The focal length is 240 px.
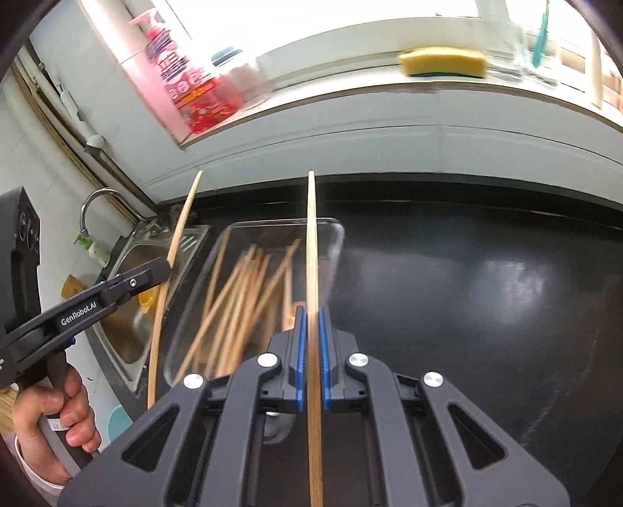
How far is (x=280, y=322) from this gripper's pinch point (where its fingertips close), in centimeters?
17.0

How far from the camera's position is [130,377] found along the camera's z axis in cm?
32.7

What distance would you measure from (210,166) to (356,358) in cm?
46.4

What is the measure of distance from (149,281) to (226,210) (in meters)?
0.36

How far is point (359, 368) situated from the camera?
7.3 cm

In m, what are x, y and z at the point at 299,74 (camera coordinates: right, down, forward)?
(-0.021, -0.282, 0.290)

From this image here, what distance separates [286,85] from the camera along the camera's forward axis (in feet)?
1.03

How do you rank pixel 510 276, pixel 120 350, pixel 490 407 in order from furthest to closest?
1. pixel 120 350
2. pixel 510 276
3. pixel 490 407

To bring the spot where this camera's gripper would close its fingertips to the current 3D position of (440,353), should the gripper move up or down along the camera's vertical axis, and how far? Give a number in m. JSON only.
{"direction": "down", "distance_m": 0.063}

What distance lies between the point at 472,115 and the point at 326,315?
0.896 ft

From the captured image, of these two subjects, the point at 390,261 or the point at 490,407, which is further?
the point at 390,261

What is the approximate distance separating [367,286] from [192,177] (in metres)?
0.44

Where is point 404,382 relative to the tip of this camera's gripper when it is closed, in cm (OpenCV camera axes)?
(3.1, 0.7, -5.9)

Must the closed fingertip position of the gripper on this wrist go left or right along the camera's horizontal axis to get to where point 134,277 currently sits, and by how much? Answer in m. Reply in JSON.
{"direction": "left", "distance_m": 0.140}

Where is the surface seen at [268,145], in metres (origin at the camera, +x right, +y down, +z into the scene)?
(-0.069, -0.174, 0.342)

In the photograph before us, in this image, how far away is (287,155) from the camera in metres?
0.35

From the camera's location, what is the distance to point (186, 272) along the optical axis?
16.76 inches

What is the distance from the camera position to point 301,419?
21.8cm

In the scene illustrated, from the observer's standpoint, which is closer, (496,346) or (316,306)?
(316,306)

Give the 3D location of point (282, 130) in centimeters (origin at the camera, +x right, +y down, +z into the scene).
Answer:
(-4.4, -18.2, 30.9)

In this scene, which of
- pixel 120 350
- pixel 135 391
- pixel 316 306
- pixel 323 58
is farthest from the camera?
pixel 120 350

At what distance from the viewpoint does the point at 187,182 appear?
1.623 feet

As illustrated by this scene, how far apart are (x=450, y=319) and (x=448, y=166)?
0.20 m

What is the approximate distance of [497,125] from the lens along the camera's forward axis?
185 mm

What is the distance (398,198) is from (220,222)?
35.6cm

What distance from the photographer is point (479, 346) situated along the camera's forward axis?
19.2cm
